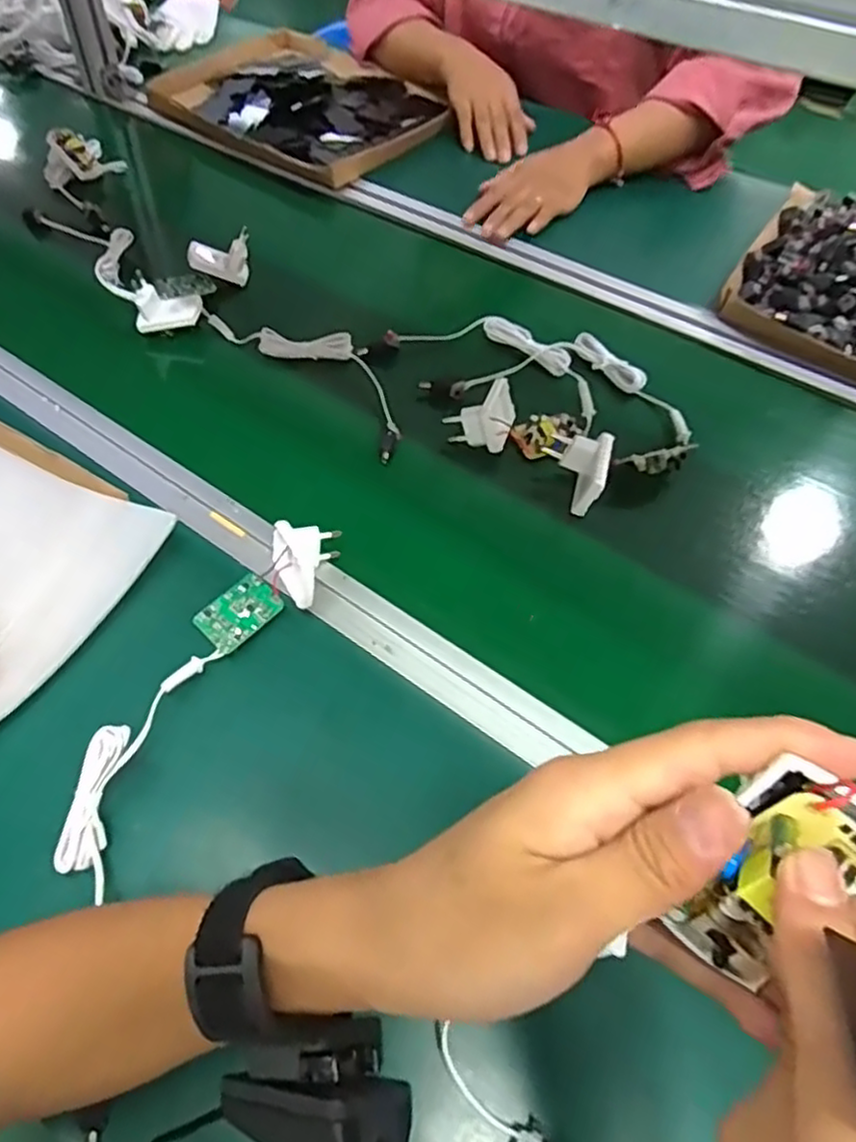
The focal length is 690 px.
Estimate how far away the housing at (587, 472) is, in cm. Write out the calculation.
Edges: (600, 434), (581, 517)
Real span ≈ 6.6 cm
Span in pixels = √((600 - 581)² + (517 - 434)²) = 85 px
Distance from the camera = focal length · real span / span in pixels = 690 · 6.6 / 85 = 53.6 cm
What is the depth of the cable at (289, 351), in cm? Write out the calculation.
Edges: (206, 311), (392, 458)
Real span ≈ 21.5 cm
Span in pixels = √((392 - 206)² + (458 - 311)²) = 237 px
Distance from the camera = focal length · real span / span in pixels = 690 · 21.5 / 237 = 62.6 cm
